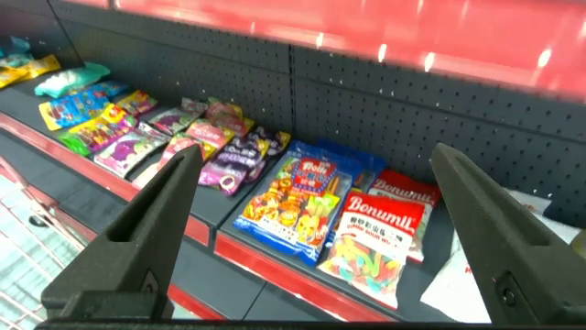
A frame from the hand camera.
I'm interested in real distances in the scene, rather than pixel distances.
How far off is pixel <485, 55> from pixel <135, 316>?
=> 18.3 cm
Looking at this photo, would you say pixel <124, 126> is nearer to the camera than pixel <485, 55>?
=> no
How far does pixel <62, 186> lie from the point of view of this shot?
=> 121.1 cm
Is pixel <372, 253> or is pixel <118, 242> the farther one from the camera?
=> pixel <372, 253>
Given pixel <221, 300> and pixel <135, 316>, return the one farther from the camera.
=> pixel <221, 300>
how far is it pixel <221, 300> to pixel <124, 126>
=> 55.6 cm
